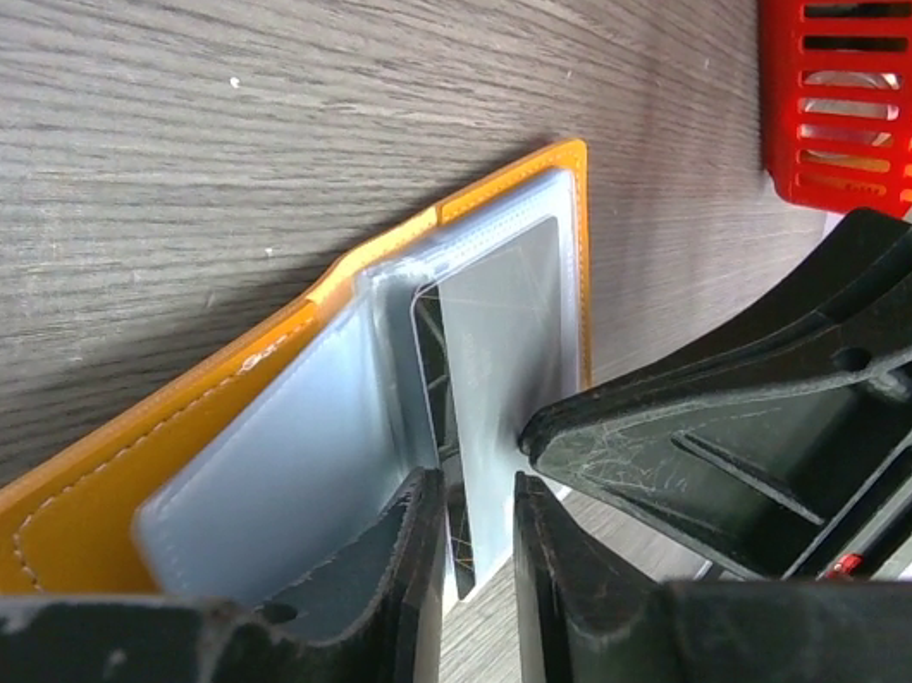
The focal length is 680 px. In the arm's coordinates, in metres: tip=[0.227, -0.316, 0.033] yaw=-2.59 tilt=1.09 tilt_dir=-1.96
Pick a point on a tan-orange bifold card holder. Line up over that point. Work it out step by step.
Tan-orange bifold card holder: at (57, 530)
Going straight down, the gripper lands at: (409, 469)
Error right in the image ≈ -0.075 m
Error up in the image ≈ 0.018 m (measured in the arm's xy plane; from this camera angle, the point appears below the landing spot)
Image right, in the arm's axes = (cos(yaw), sin(yaw)) = (cos(-2.59), sin(-2.59)) = (-0.852, -0.524)
Image up, in the arm's axes = (-sin(yaw), cos(yaw)) = (0.524, -0.852)
Move = error right * image right + error up * image up = -0.075 * (-0.852, -0.524) + 0.018 * (0.524, -0.852) = (0.073, 0.024) m
Goal = tip + move = (0.227, -0.316) + (0.073, 0.024) = (0.300, -0.292) m
Distance to move = sqrt(0.073^2 + 0.024^2) = 0.077 m
Lined up before moving (within 0.02 m)? 0.077 >= 0.02, so no
